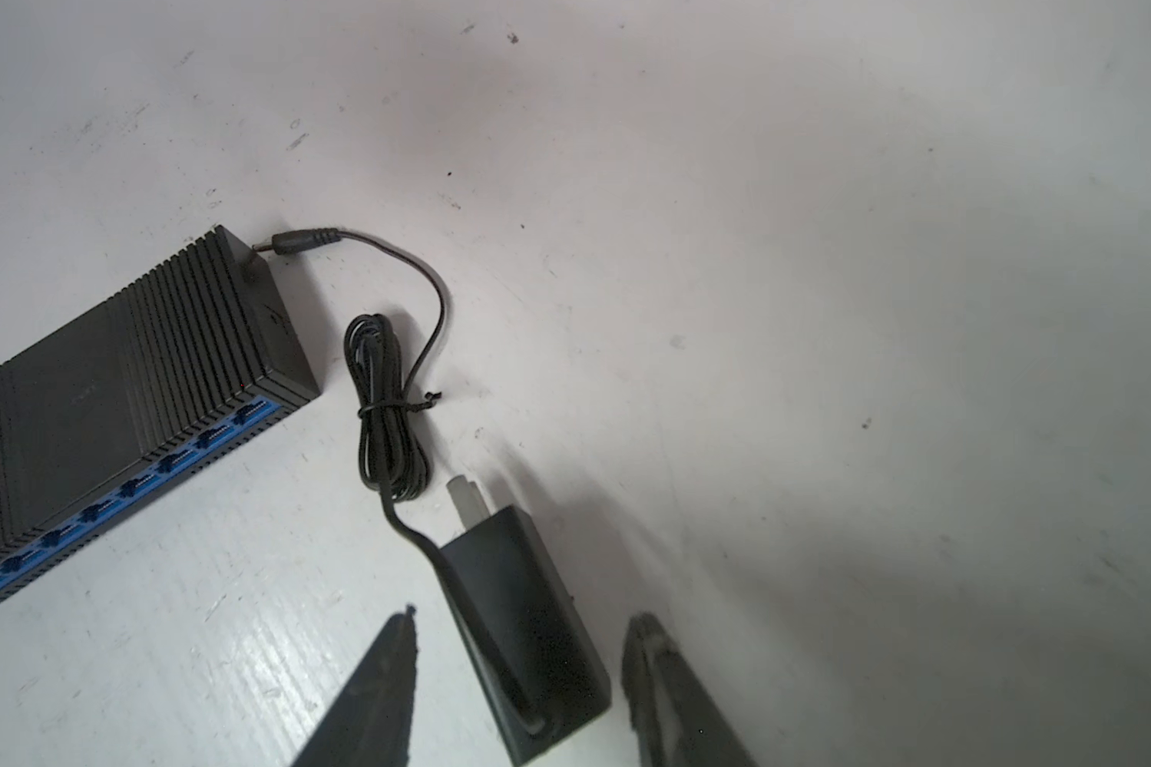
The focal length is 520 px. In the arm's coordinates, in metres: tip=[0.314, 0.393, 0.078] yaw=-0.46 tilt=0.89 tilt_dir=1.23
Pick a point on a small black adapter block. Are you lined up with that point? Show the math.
Small black adapter block: at (521, 633)
Where the gripper would land if lowered vertically: (536, 624)
Error right in the picture ≈ -0.003 m
Error up in the picture ≈ -0.001 m
Picture right, in the arm's axes = (cos(yaw), sin(yaw)) = (cos(-0.46), sin(-0.46)) = (0.896, -0.444)
Picture up, in the arm's axes = (-sin(yaw), cos(yaw)) = (0.444, 0.896)
Move = error right × picture right + error up × picture up = -0.003 × (0.896, -0.444) + (-0.001) × (0.444, 0.896) = (-0.003, 0.000) m
Target = tip + move = (0.314, 0.393) + (-0.003, 0.000) = (0.311, 0.393) m
Length of the move = √((-0.003)² + 0.000²) = 0.003 m
Lined up (within 0.02 m)? 0.003 < 0.02, so yes
